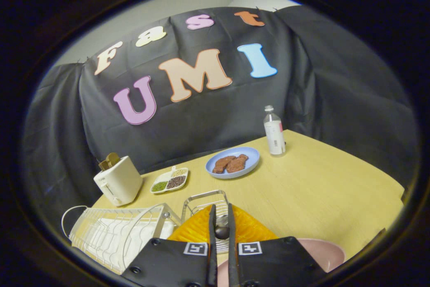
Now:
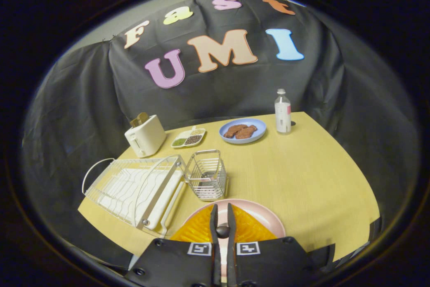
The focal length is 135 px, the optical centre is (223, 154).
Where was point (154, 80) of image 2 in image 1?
[123, 115]
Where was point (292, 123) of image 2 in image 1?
[284, 142]
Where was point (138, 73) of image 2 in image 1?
[107, 107]
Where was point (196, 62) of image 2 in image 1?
[168, 90]
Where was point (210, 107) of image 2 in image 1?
[187, 142]
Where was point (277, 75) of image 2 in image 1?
[254, 96]
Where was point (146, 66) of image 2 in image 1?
[115, 98]
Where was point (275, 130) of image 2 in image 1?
[268, 154]
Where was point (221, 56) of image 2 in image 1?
[195, 82]
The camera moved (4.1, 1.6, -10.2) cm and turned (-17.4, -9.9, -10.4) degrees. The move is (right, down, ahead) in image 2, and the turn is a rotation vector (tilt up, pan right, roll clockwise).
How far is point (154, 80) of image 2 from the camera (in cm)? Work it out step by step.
Match in image 1: (123, 115)
Lens distortion: too large to triangulate
Estimated depth ~ 71.7 cm
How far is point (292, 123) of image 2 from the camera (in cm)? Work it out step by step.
Match in image 1: (284, 142)
Lens distortion: too large to triangulate
Estimated depth ~ 54.2 cm
